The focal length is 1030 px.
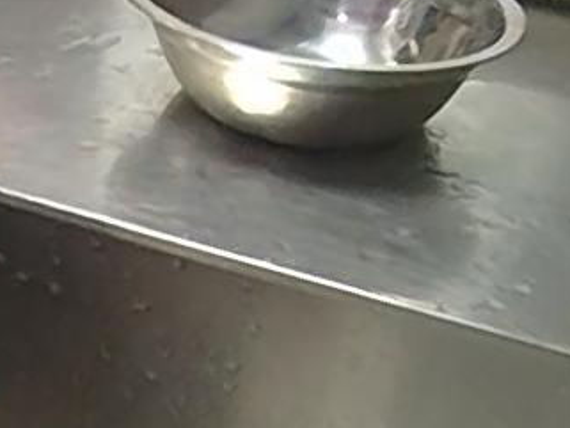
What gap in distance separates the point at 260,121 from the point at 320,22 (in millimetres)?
94

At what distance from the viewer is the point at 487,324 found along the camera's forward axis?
0.371 meters

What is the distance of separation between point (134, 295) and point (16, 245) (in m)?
0.052

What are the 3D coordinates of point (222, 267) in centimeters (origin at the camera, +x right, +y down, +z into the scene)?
(-2.4, 2.0, 39.7)

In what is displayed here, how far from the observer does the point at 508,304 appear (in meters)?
0.381

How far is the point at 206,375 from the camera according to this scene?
1.408 feet

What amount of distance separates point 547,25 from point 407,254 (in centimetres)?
33.4

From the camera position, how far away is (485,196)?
459 millimetres

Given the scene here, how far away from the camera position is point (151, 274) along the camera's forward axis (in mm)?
411

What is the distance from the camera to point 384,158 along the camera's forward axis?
1.680ft

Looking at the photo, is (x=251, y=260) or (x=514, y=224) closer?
(x=251, y=260)

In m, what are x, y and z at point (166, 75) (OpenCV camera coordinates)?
(-0.135, -0.157, 1.152)

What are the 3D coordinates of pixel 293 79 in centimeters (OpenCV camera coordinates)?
(0.4, -5.7, 42.9)

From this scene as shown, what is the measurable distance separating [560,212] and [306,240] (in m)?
0.119

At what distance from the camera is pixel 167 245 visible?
1.303ft

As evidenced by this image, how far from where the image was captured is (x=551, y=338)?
1.201ft

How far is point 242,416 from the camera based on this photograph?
43.1 centimetres

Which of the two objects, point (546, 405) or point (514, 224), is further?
point (514, 224)

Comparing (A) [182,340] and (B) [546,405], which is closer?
(B) [546,405]

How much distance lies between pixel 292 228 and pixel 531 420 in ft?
0.382

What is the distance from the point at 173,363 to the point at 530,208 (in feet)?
0.549
